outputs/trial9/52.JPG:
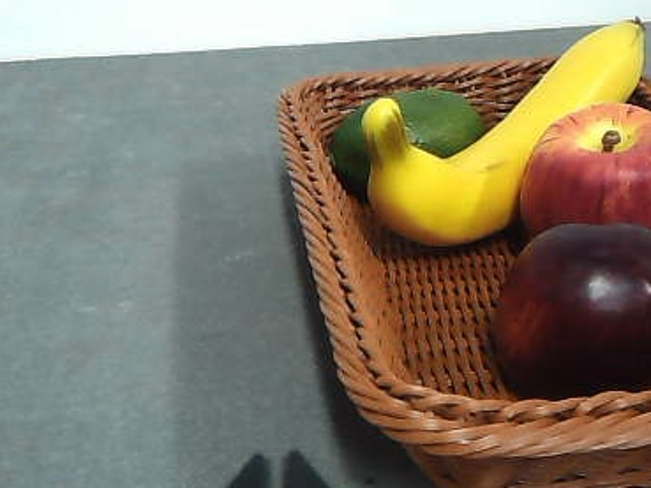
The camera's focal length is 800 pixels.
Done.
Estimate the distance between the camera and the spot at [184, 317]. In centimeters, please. 35.8 cm
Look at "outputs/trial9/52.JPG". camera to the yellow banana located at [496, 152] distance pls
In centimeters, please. 37.9 cm
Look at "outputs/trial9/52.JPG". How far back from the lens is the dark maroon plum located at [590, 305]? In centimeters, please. 26.2 cm
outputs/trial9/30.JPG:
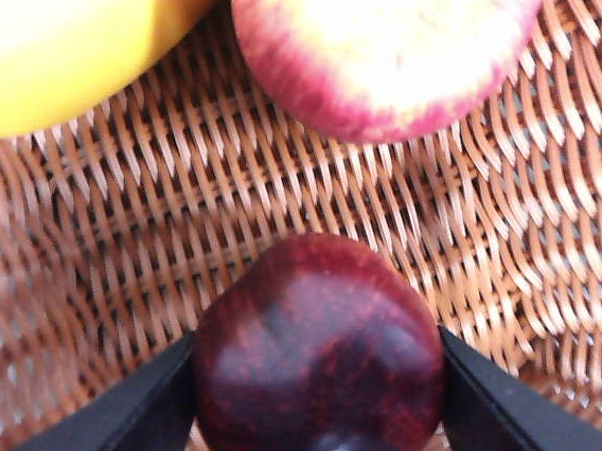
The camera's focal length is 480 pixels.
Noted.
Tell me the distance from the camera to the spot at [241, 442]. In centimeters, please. 9.3 cm
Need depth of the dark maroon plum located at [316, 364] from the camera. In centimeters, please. 9.1 cm
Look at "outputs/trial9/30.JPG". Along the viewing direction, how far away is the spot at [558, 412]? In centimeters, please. 8.0 cm
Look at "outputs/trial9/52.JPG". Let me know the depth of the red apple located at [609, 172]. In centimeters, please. 32.2 cm
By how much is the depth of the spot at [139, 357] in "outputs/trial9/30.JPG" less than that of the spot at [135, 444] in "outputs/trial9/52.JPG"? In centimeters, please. 13.6 cm
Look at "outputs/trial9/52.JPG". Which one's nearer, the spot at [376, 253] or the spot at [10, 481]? the spot at [10, 481]
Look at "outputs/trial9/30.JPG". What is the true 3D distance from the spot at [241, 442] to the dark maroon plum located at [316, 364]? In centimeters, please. 2.1 cm
